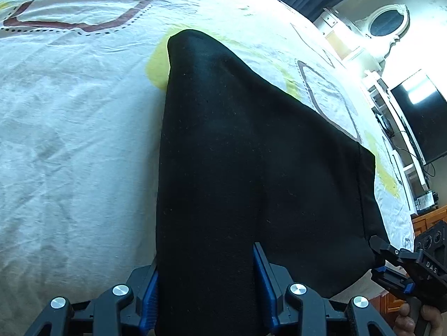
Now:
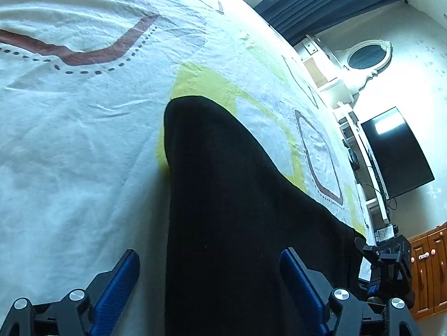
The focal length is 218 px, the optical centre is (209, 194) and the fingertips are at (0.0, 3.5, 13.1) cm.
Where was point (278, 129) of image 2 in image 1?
[272, 67]
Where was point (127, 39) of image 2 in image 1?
[128, 14]
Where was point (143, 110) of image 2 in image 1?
[138, 48]
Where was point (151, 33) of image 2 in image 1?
[148, 9]
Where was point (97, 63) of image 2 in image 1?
[106, 28]
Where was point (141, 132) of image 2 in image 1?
[135, 57]
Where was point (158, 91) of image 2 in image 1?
[150, 38]
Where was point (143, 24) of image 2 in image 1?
[141, 5]
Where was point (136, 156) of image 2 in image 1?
[130, 68]
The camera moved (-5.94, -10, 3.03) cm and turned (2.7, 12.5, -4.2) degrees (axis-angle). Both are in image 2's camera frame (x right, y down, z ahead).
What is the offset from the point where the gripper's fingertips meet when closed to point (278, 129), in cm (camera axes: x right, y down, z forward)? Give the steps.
Match in image 1: (272, 67)
Lens distortion: too large to triangulate
Estimated depth: about 32.9 cm
Right of the camera: about 11.2 cm
Down from the camera: about -10.5 cm
Offset = (right, down, depth) - fingertips = (11.2, -10.5, 32.9) - (0.0, 3.5, 13.1) = (11.2, -14.0, 19.8) cm
Is that point where the fingertips would close? no
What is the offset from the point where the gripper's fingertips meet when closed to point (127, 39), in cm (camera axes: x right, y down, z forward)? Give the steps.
Match in image 1: (128, 14)
Lens distortion: too large to triangulate
Estimated depth: about 17.0 cm
Right of the camera: about -8.4 cm
Down from the camera: about -15.9 cm
Offset = (right, down, depth) - fingertips = (-8.4, -15.9, 17.0) - (0.0, 3.5, 13.1) = (-8.4, -19.4, 3.9) cm
Is that point where the fingertips would close? no
